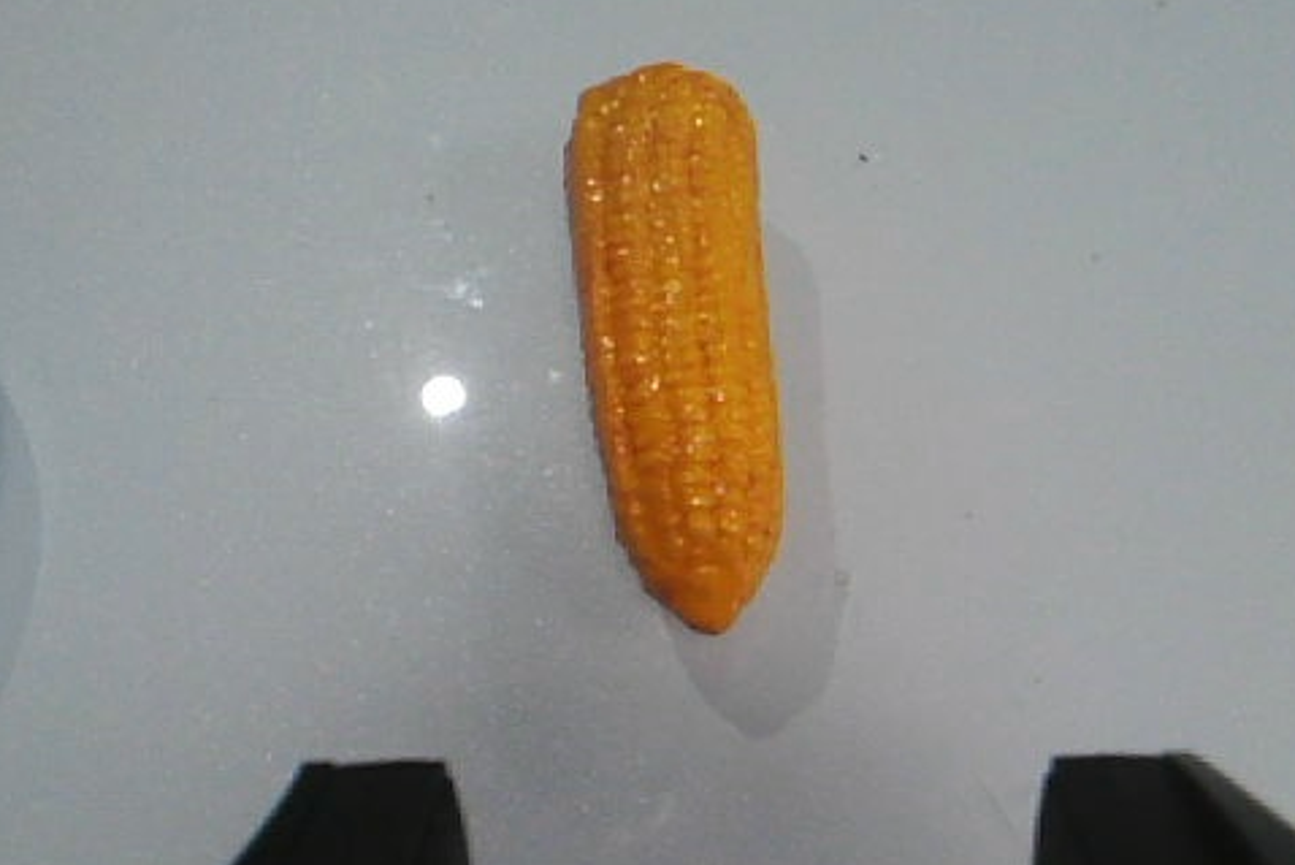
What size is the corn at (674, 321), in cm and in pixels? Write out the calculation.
Physical span: about 12.9 cm
Opposite edges: (653, 67), (700, 629)
Apparent span = sqrt((700 - 653)^2 + (629 - 67)^2) = 564 px
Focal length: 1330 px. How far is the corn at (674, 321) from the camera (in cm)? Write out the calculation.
Depth = focal length * physical span / apparent span = 1330 * 12.9 / 564 = 30.4 cm
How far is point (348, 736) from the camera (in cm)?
28.8
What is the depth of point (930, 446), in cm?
30.7
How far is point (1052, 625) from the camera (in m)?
0.288
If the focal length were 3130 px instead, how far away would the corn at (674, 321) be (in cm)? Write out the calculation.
Depth = focal length * physical span / apparent span = 3130 * 12.9 / 564 = 71.6 cm
